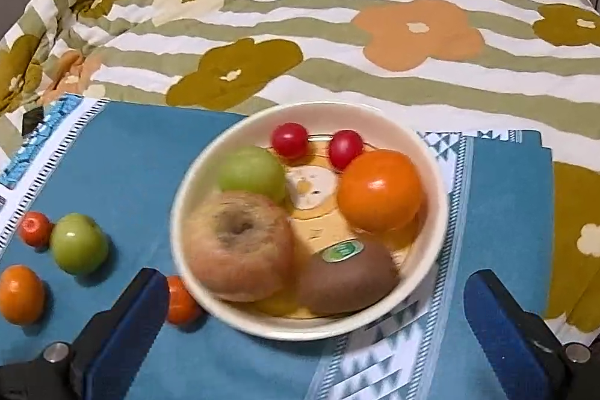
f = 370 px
> If the arms must not cross, with one working from the image's left and the other from its right, which object goes to the left arm, the big apple at x=238, y=245 or the kiwi?
[A] the big apple
[B] the kiwi
A
> If a push sent the green apple at x=252, y=171 sliding toward the kiwi, which direction would it head from the camera's viewpoint, right or left?
[A] right
[B] left
A
